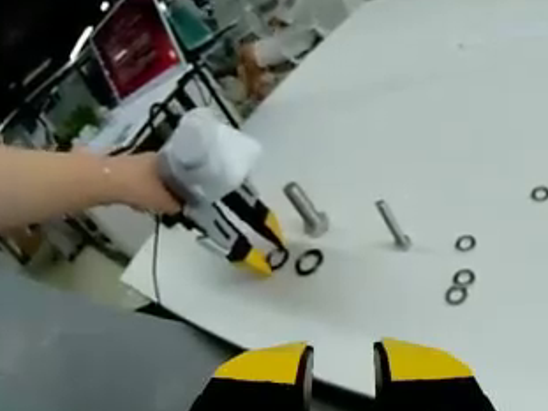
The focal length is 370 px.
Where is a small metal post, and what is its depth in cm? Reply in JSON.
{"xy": [318, 223], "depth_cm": 43.1}
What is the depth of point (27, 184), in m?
0.240
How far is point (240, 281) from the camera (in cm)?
43.8
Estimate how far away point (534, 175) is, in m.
0.335
